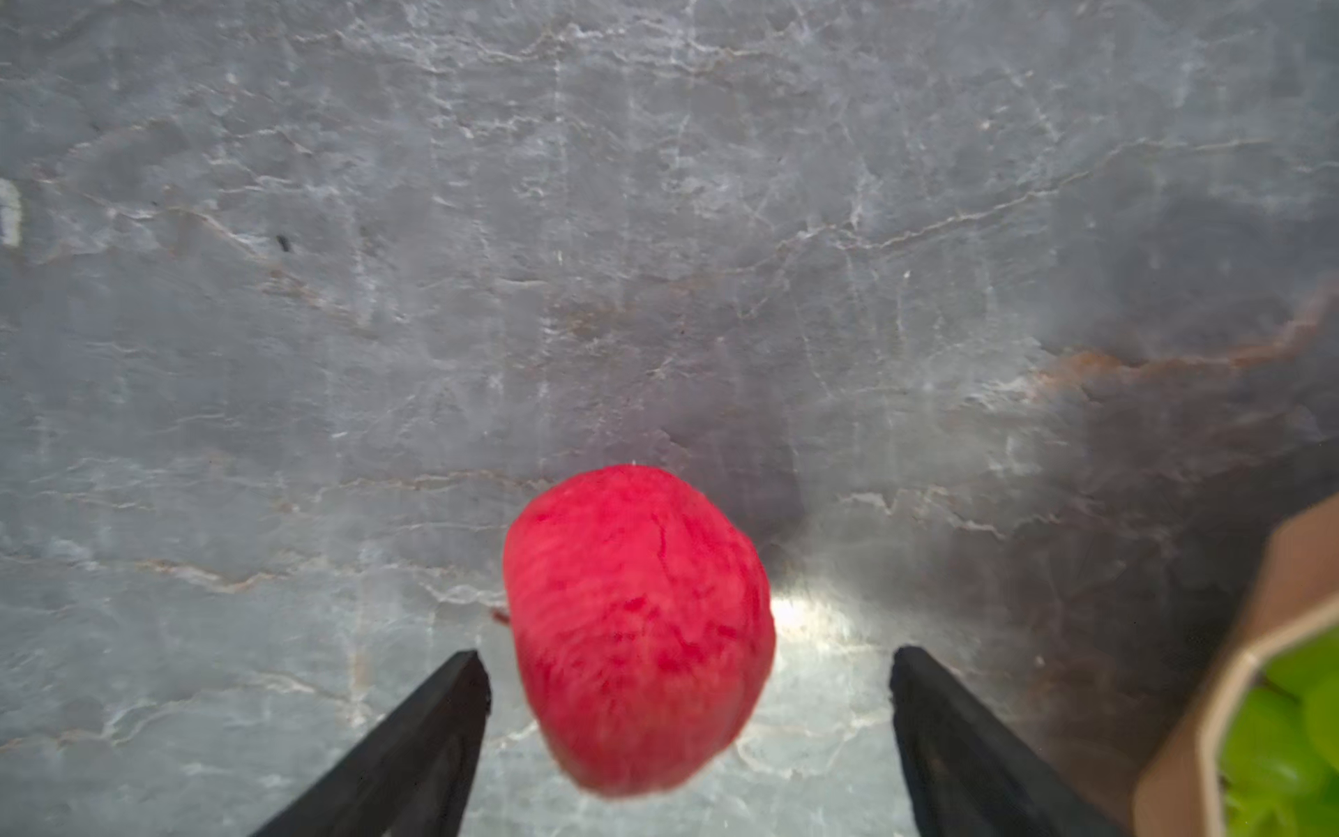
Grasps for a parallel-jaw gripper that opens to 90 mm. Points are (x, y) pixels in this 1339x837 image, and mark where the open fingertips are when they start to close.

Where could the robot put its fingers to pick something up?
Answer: [[464, 566], [818, 585]]

